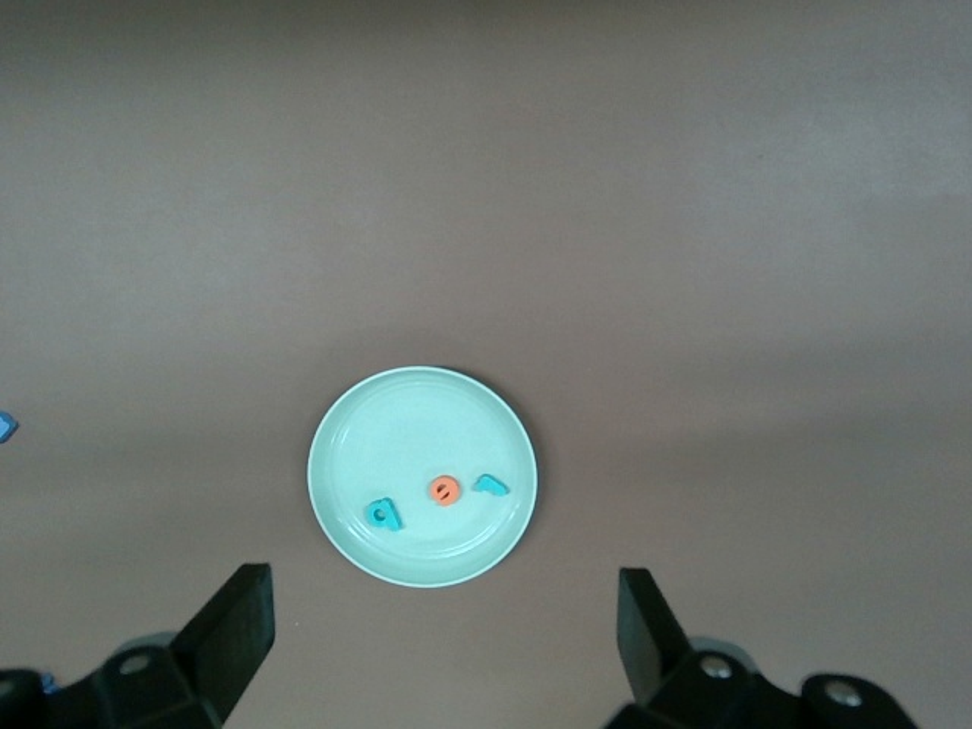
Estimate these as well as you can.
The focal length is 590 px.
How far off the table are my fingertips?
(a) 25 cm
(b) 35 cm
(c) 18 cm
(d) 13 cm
b
